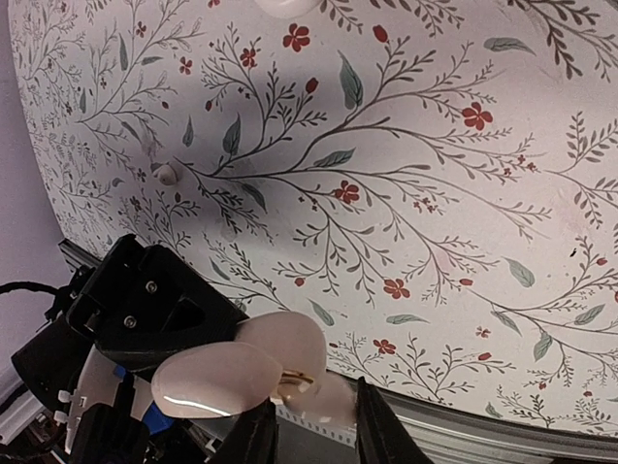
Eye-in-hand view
Find the depth of pixel (71, 447).
Options: 27 millimeters | 56 millimeters | 114 millimeters
114 millimeters
Which one is closer up, pixel (464, 91) or pixel (57, 248)?
Options: pixel (464, 91) | pixel (57, 248)
pixel (464, 91)
What is the distance between the camera and pixel (431, 113)?
Options: 74 millimeters | 151 millimeters
151 millimeters
